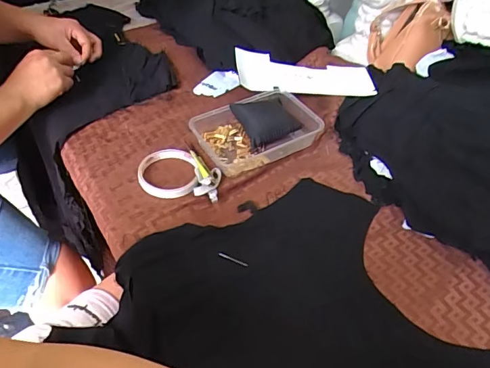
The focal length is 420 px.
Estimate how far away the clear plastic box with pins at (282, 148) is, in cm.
62.8
